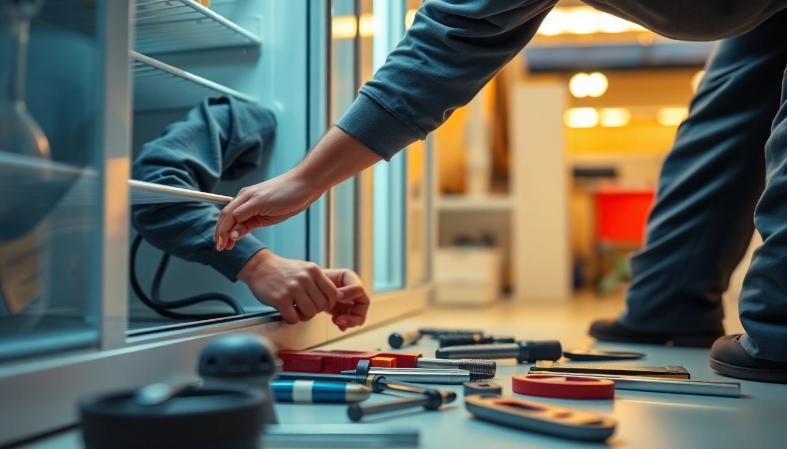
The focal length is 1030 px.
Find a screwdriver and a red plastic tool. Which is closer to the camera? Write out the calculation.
Screwdriver: at (506, 351), depth ~ 141.0 cm
Red plastic tool: at (342, 360), depth ~ 127.3 cm
Comparison: 127.3 < 141.0
Closer: red plastic tool
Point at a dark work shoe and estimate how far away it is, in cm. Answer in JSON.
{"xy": [652, 337], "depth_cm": 173.5}
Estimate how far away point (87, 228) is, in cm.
108.9
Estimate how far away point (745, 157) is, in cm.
164.3
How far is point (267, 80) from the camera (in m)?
1.633
